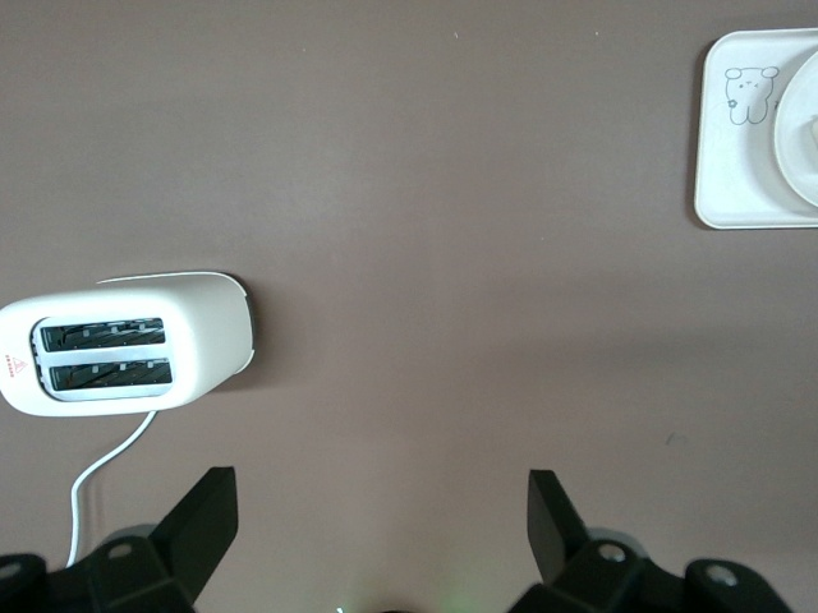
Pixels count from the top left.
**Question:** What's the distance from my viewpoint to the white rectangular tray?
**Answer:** about 0.59 m

